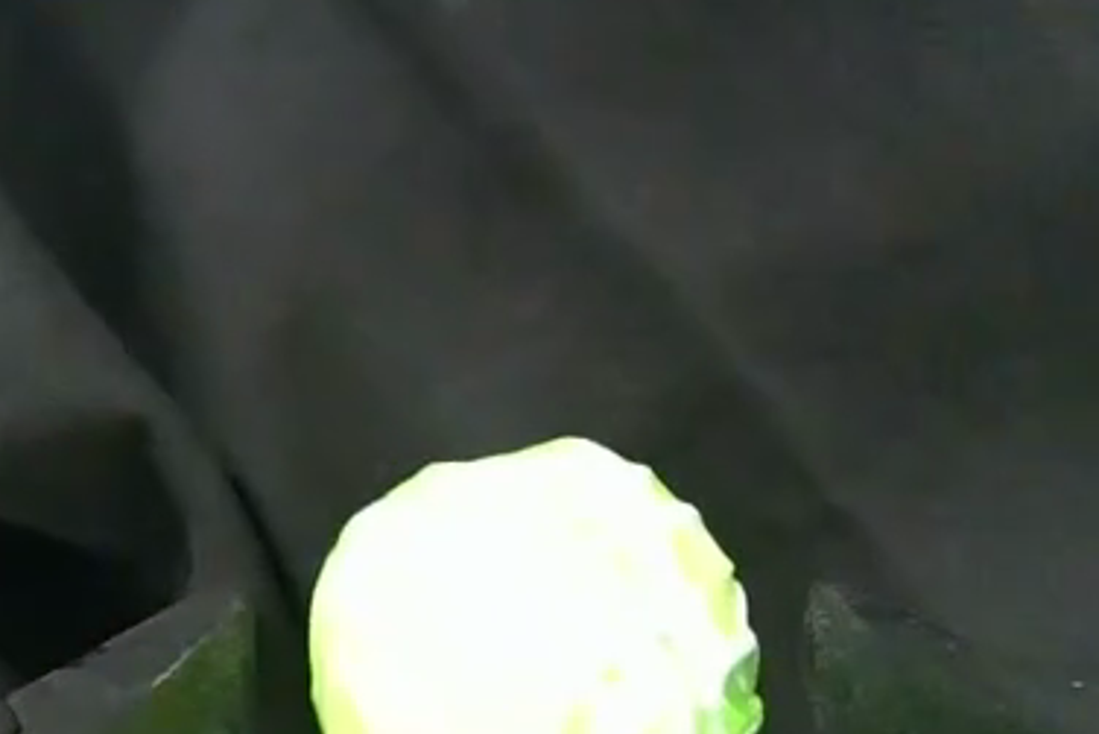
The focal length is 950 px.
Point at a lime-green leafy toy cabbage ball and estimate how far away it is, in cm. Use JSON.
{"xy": [536, 653], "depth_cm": 8.8}
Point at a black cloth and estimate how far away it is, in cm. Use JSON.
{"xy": [764, 209], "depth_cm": 11.4}
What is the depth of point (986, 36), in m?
0.111
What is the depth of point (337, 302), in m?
0.116
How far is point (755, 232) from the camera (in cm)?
11.5
